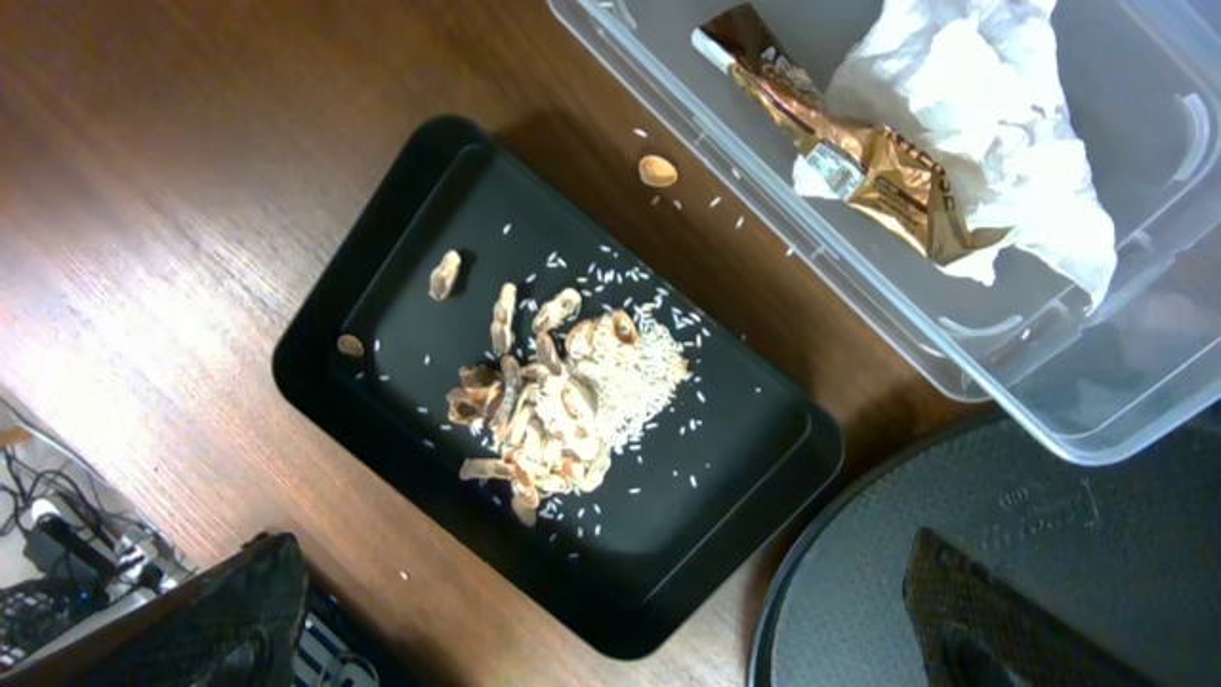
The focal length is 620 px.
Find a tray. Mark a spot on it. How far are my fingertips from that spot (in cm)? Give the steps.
Where the fingertips would meet: at (605, 564), depth ≈ 9.5 cm
Tray: at (701, 493), depth ≈ 36.2 cm
Ahead = object depth - fingertip depth = 36.2 - 9.5 = 26.7 cm
Right of the fingertips ≈ 5.3 cm
Down from the fingertips ≈ 5.3 cm
Total distance = sqrt(ahead^2 + right^2 + down^2) = sqrt(26.7^2 + 5.3^2 + 5.3^2) = 27.7 cm
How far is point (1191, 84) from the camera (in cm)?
28.4
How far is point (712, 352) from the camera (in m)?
0.345
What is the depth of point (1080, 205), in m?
0.277
